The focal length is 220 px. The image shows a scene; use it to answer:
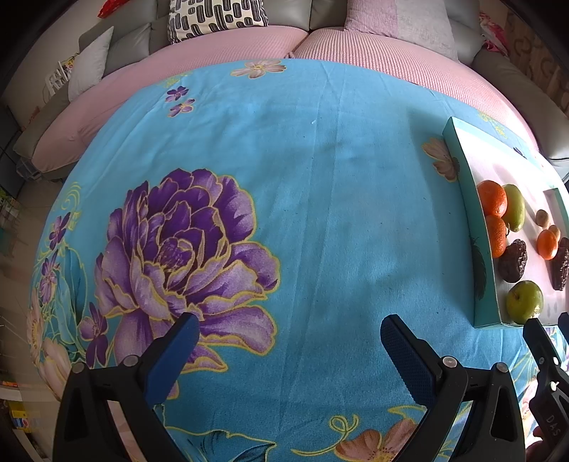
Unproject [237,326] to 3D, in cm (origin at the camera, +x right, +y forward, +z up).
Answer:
(-3.3, 13.2, -4.9)

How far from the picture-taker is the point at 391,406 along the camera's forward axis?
104 millimetres

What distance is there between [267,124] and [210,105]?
0.098m

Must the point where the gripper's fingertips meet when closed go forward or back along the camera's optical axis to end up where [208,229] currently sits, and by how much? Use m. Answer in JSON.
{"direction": "forward", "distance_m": 0.026}

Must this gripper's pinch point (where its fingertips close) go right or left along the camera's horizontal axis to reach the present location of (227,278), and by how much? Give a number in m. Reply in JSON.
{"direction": "left", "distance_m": 0.041}

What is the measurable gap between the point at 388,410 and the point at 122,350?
7.83 inches

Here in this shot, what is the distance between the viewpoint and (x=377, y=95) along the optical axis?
0.222m

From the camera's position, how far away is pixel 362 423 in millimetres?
101

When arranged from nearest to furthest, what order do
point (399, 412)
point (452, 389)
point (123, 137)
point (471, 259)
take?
1. point (452, 389)
2. point (399, 412)
3. point (471, 259)
4. point (123, 137)

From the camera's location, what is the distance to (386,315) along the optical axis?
129 millimetres

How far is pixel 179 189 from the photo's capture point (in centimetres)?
17.1

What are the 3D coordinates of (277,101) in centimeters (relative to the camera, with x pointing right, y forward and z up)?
(-1.4, 22.0, 18.1)

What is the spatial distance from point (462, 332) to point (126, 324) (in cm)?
26.0

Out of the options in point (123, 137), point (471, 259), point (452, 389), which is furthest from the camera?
point (123, 137)

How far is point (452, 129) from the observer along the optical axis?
0.166 m

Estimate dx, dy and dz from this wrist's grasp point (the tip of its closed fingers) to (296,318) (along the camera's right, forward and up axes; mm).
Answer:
(5, 2, -8)

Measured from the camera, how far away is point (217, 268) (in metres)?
0.145

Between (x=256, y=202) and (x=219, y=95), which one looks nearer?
(x=256, y=202)

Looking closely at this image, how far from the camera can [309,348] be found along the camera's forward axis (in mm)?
124

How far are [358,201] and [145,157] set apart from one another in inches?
9.20

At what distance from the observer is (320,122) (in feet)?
0.662

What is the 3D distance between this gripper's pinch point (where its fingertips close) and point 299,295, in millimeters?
12

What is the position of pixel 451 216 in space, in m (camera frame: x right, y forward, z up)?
(0.146, 0.154, 0.031)

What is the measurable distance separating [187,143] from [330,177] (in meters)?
0.157

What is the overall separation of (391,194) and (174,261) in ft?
0.589

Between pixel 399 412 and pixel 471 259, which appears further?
pixel 471 259
